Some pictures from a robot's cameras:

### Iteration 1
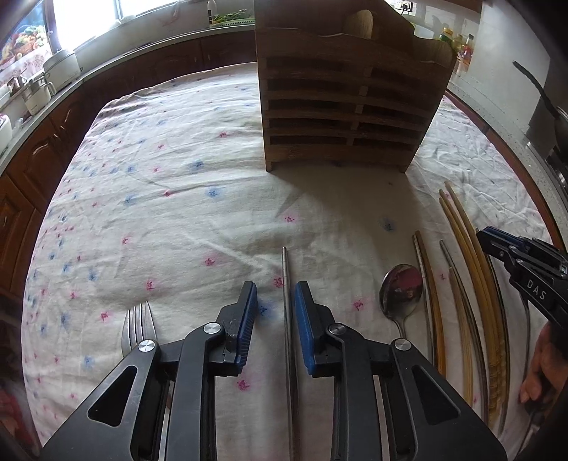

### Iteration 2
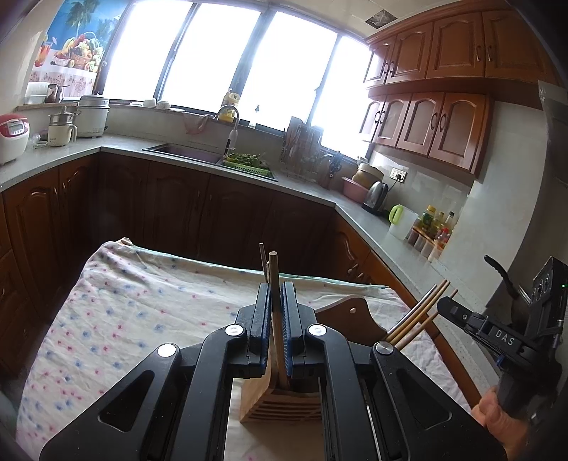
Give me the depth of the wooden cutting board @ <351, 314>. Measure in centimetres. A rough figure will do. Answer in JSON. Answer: {"answer_cm": 19}
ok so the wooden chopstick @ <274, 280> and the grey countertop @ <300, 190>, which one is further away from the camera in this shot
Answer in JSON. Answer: {"answer": "grey countertop"}
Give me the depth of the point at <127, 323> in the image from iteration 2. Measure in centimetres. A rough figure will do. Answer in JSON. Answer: {"answer_cm": 25}
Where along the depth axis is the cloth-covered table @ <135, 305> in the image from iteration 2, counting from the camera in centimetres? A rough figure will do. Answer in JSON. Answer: {"answer_cm": 29}
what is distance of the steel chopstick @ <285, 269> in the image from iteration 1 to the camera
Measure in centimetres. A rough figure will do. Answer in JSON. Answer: {"answer_cm": 13}
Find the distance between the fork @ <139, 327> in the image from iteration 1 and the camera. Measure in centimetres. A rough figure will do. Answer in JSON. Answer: {"answer_cm": 11}
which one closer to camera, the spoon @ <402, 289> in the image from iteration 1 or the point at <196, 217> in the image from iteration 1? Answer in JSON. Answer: {"answer": "spoon @ <402, 289> in the image from iteration 1"}
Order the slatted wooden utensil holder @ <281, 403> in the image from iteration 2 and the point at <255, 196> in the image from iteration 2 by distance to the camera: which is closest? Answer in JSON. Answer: {"answer": "slatted wooden utensil holder @ <281, 403> in the image from iteration 2"}
